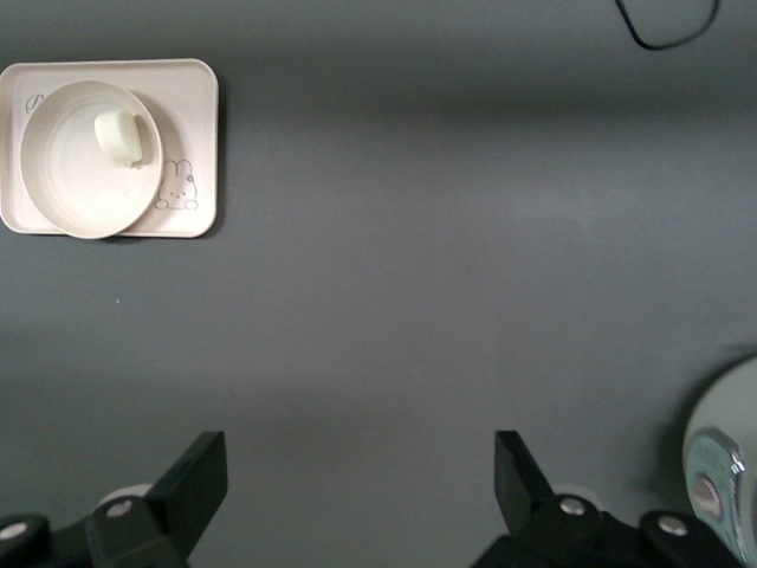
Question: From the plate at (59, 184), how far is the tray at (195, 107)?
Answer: The vector from the plate at (59, 184) to the tray at (195, 107) has a length of 0.218 m.

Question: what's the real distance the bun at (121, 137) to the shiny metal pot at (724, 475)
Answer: The straight-line distance between the bun at (121, 137) and the shiny metal pot at (724, 475) is 0.738 m.

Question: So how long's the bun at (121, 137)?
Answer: The object referred to as the bun at (121, 137) is roughly 0.064 m long.

